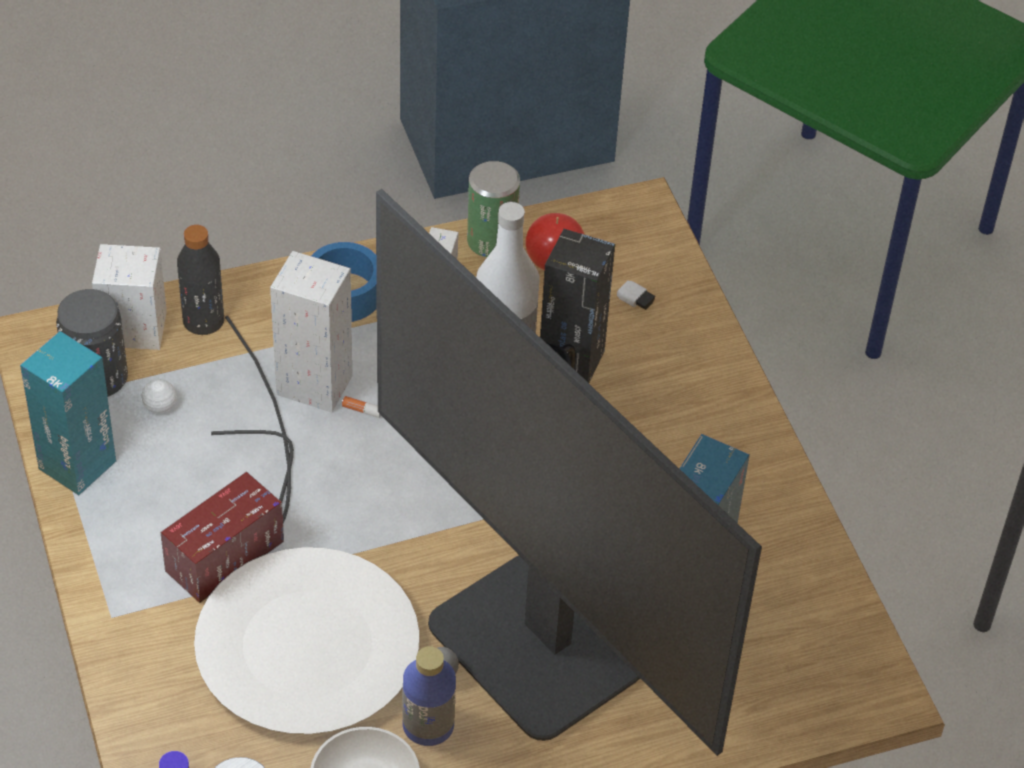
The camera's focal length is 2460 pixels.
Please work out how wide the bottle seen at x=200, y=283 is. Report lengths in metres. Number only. 0.05
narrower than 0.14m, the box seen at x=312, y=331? yes
